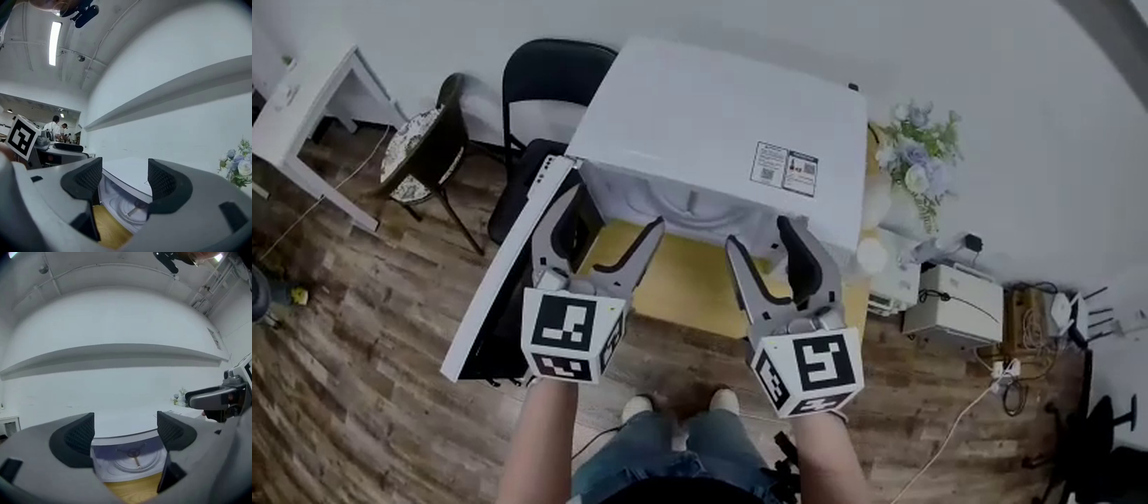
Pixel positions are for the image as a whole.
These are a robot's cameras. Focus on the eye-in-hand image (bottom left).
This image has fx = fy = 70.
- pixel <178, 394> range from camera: 16.9 inches.
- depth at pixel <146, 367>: 28.7 inches.
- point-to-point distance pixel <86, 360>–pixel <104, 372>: 8.7 inches.
